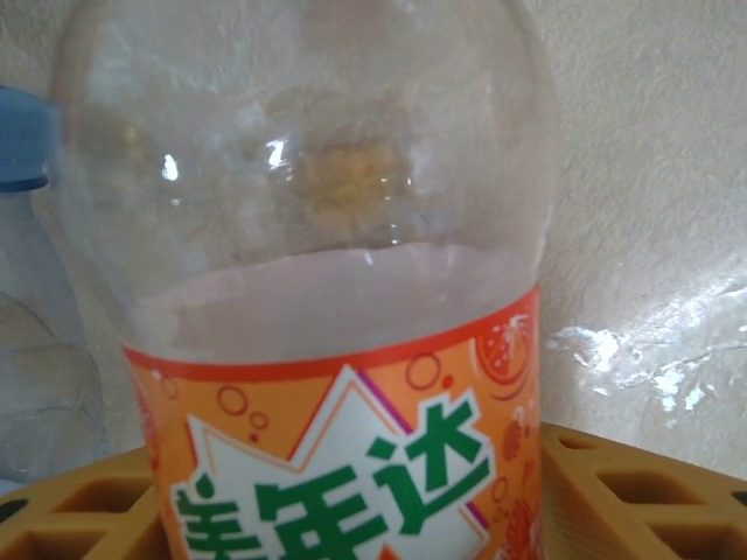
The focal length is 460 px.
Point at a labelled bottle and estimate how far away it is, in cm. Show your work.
Position in the image: (305, 187)
Edges: (96, 280), (536, 280)
Size in pixels = 536 − 96 = 440 px
Physical size ≈ 9.6 cm
Distance from the camera = focal length × physical size ÷ size in pixels = 460 × 9.6 ÷ 440 = 10.0 cm
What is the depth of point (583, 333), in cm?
9.5
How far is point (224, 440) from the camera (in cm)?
5.0
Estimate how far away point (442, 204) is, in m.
0.092
